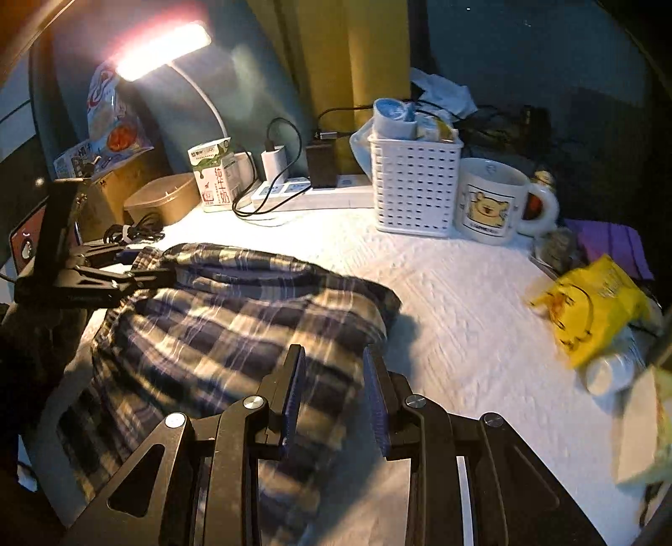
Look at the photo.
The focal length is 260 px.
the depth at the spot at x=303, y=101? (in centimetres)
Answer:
around 28.6 cm
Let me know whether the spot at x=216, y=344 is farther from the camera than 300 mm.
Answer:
no
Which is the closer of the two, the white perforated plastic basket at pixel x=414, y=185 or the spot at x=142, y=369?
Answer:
the spot at x=142, y=369
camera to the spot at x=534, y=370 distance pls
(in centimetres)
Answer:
around 15.3 cm
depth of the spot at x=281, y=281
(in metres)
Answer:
around 0.193 m
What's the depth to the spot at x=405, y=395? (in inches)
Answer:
around 3.0 in
